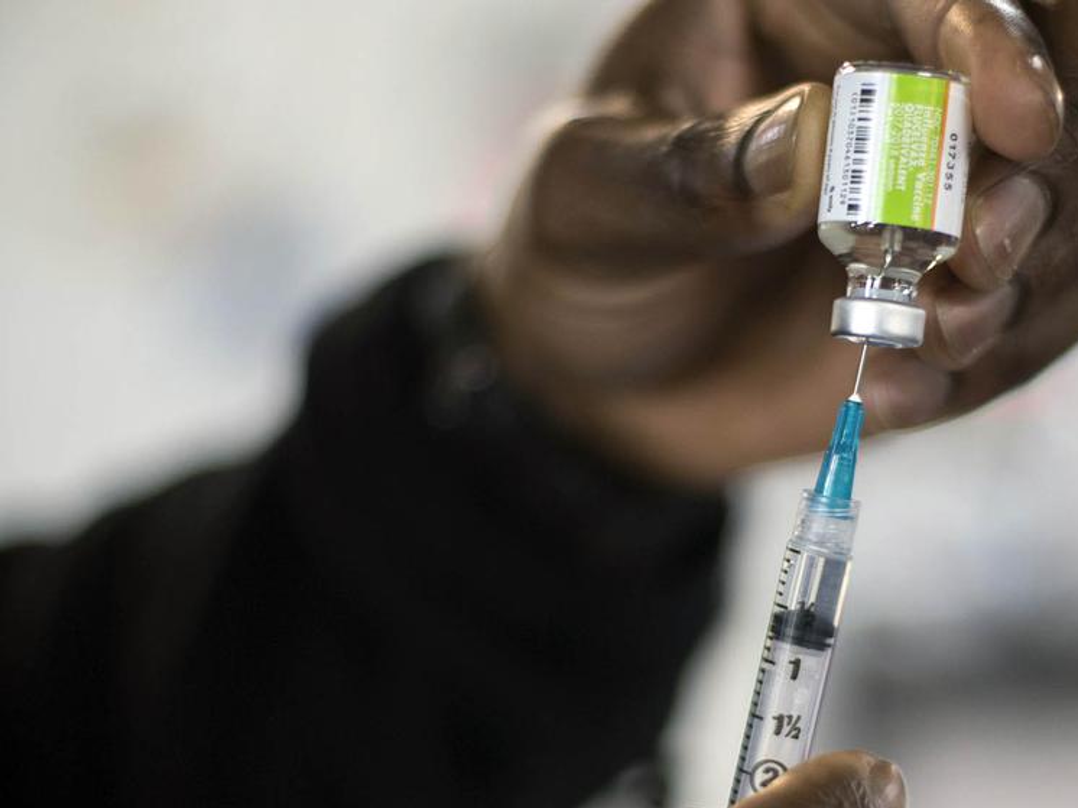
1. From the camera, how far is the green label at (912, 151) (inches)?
about 10.5 inches
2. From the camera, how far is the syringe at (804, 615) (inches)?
about 11.4 inches
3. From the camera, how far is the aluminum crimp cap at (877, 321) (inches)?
about 10.8 inches
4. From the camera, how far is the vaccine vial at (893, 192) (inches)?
about 10.5 inches
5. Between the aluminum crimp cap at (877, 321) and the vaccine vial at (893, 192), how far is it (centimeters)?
about 1.9 centimeters
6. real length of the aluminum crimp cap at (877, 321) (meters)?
about 0.013 meters
